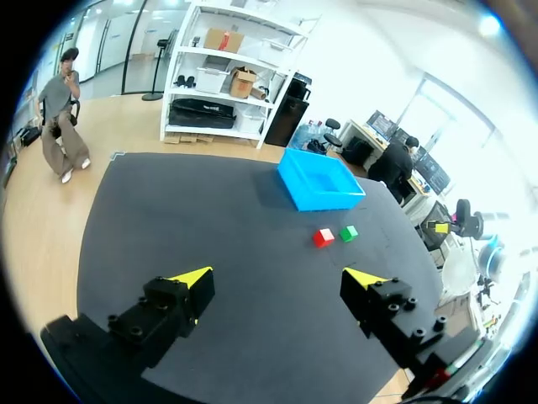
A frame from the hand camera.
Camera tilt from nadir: 49°
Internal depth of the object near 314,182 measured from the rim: 66 millimeters
